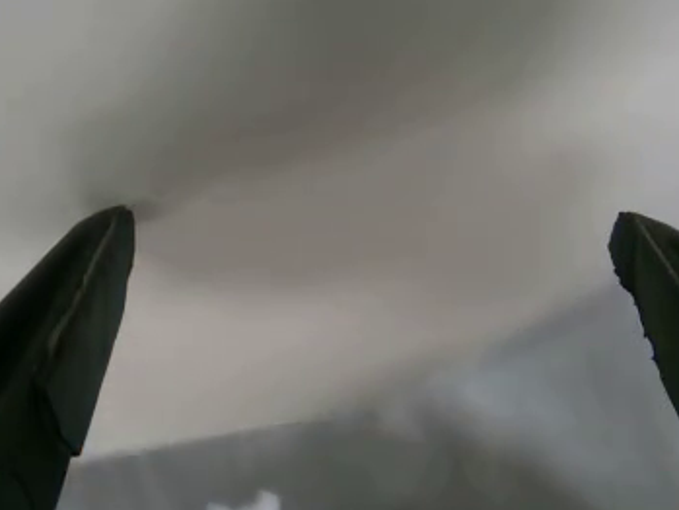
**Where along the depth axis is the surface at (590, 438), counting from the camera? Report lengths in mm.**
618 mm from the camera.

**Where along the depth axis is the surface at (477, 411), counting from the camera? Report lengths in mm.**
668 mm from the camera.

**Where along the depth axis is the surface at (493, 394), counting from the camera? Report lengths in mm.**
663 mm from the camera.

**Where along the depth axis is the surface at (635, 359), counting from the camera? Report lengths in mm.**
608 mm from the camera.

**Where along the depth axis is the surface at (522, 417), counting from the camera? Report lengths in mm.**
647 mm from the camera.

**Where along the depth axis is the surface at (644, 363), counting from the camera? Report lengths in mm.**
603 mm from the camera.

